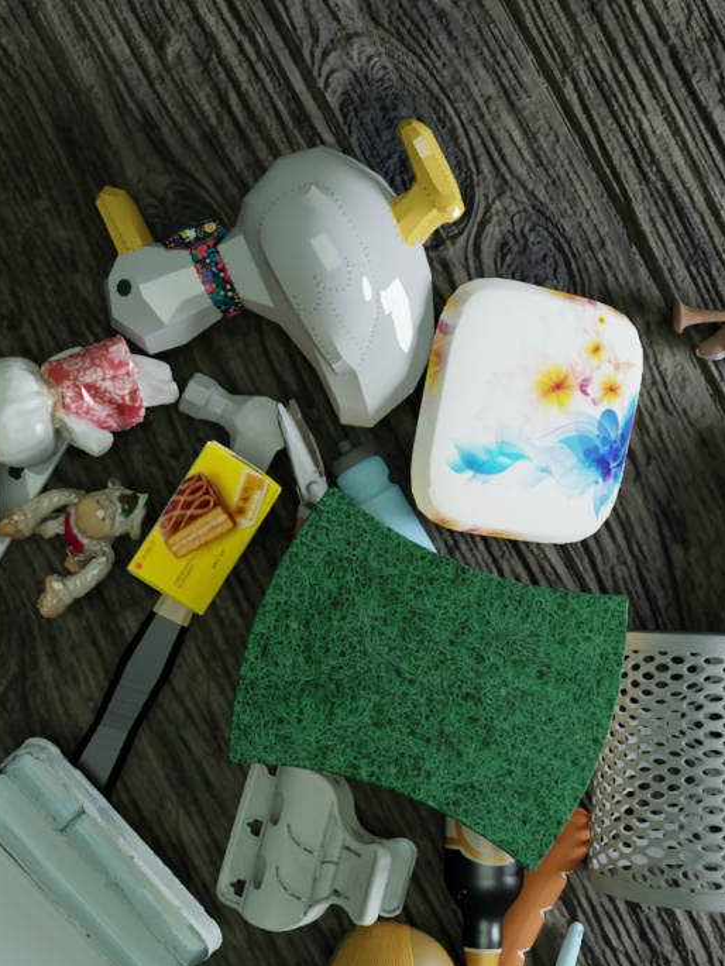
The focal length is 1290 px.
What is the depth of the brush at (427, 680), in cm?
89.9
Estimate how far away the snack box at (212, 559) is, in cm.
91.0
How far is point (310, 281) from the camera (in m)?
0.862
